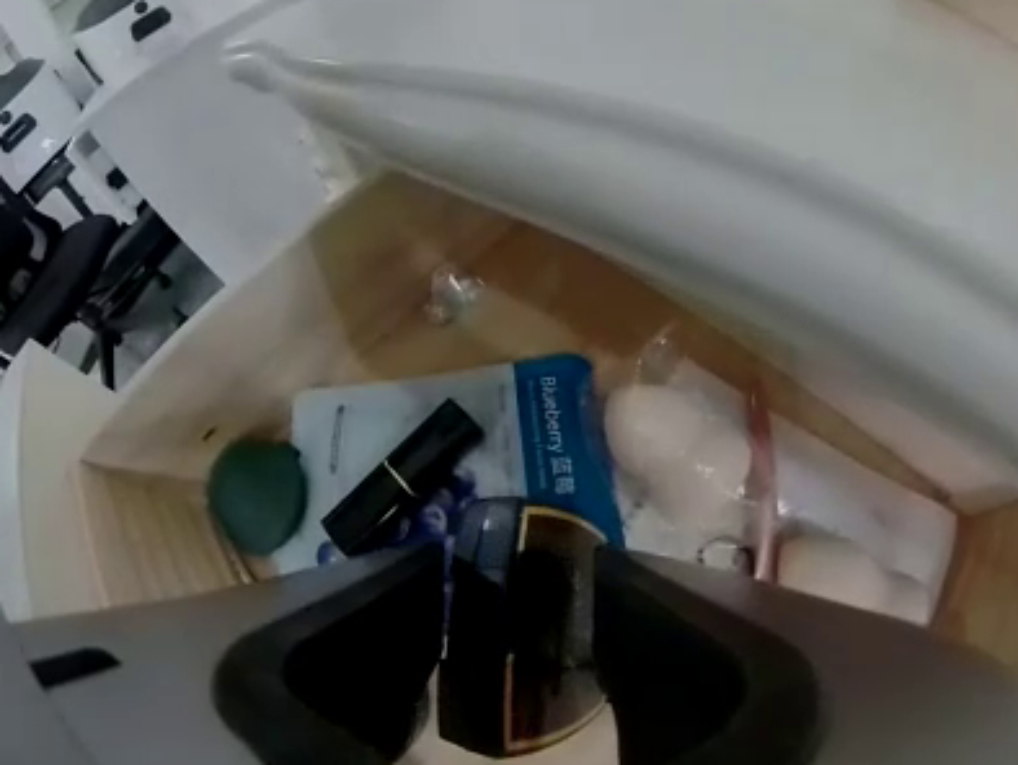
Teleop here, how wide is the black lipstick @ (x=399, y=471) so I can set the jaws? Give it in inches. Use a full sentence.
A gripper closing on the black lipstick @ (x=399, y=471) needs an opening of about 0.9 in.
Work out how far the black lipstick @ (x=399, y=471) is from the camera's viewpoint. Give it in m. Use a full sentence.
The distance between the lens and the black lipstick @ (x=399, y=471) is 0.144 m.
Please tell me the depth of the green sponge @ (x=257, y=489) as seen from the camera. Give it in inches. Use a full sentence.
The camera is separated from the green sponge @ (x=257, y=489) by 6.0 in.
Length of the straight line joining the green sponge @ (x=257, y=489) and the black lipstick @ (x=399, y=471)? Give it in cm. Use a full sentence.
Measured point to point, the green sponge @ (x=257, y=489) and the black lipstick @ (x=399, y=471) are 7.3 cm apart.
